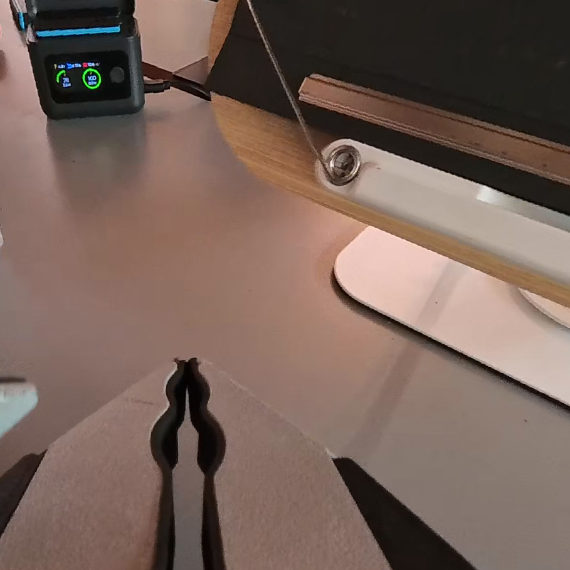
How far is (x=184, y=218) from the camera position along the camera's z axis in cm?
31.3

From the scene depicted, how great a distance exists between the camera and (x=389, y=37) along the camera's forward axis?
0.589 feet

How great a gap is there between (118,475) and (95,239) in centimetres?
22.9

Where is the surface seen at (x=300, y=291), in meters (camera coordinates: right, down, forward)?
(0.005, 0.007, 0.274)

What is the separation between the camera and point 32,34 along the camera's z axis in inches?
14.36

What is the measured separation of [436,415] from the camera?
22.3cm

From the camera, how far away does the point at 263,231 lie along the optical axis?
311 millimetres

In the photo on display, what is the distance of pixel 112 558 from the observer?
6.4cm

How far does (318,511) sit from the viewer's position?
8.0cm

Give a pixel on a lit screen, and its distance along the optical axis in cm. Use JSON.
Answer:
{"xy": [86, 69], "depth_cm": 37.5}

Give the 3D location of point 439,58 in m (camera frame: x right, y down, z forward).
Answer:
(0.040, -0.059, 0.174)

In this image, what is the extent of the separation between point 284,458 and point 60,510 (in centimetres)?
4.2

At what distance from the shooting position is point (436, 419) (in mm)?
221
